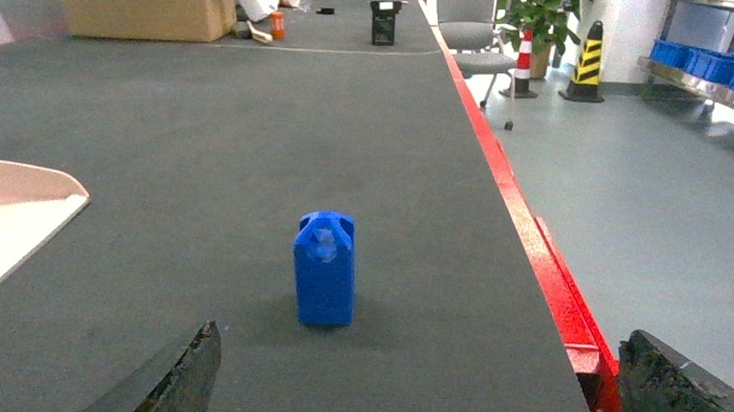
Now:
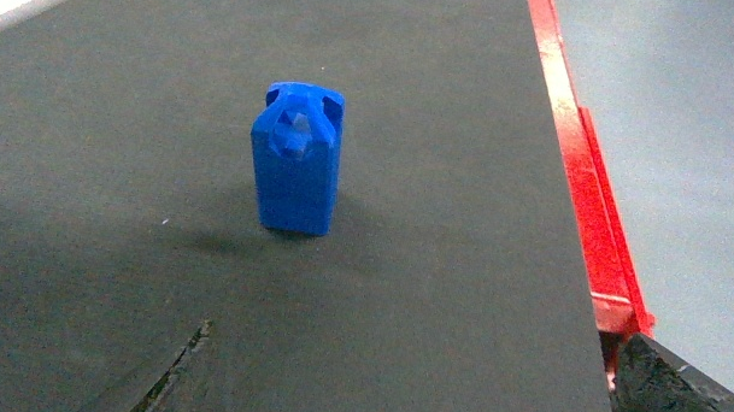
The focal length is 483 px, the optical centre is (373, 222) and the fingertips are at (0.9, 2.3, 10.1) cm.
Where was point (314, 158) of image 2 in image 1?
[338, 259]
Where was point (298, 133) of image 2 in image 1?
[324, 246]
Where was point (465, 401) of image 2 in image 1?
out of view
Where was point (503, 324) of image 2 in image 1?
[496, 373]
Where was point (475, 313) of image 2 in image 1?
[473, 367]
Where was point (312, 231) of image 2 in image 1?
[340, 322]
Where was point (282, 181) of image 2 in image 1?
[315, 283]
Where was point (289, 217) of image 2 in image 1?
[322, 313]
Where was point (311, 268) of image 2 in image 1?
[342, 348]
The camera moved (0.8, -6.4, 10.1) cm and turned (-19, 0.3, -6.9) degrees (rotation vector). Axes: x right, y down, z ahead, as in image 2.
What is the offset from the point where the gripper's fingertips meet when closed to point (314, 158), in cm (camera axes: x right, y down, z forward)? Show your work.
In image 1: (338, 259)
Lens distortion: small
Corrected for the turn = (338, 259) rotated by (19, -0.3, 6.9) degrees = (340, 92)
Disparity in y = 92 − 158 = -66 px
Pixels from centre = 92 − 222 = -130 px
Depth = (focal length × move down − pixels from centre × move ahead) / disparity = (483 × (-6.4) − (-130) × 10.1) / (-66) = (-3091.2 − (-1313)) / (-66) = -1778.2 / (-66) = 26.9 cm
Right of the camera = (x − centre x) × depth / focal length = (314 − 373) × 26.9 / 483 = -3.3 cm
Down from the camera = (y − centre y) × depth / focal length = (158 − 222) × 26.9 / 483 = -3.6 cm
Offset = (right, down, depth) − fingertips = (-3.3, -3.6, 26.9) − (0.9, 2.3, 10.1) = (-4.2, -5.9, 16.8) cm
Between the fingers? no
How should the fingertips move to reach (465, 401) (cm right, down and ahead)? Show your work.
In image 1: out of view, so can't triangulate
Depth by eye ≈ 26.4 cm
Right of the camera = (x − centre x) × depth / focal length = (465 − 373) × 26.4 / 483 = 5.0 cm
Down from the camera = (y − centre y) × depth / focal length = (401 − 222) × 26.4 / 483 = 9.8 cm
Offset = (right, down, depth) − fingertips = (5.0, 9.8, 26.4) − (0.9, 2.3, 10.1) = (4.1, 7.5, 16.3) cm
Between the fingers? no
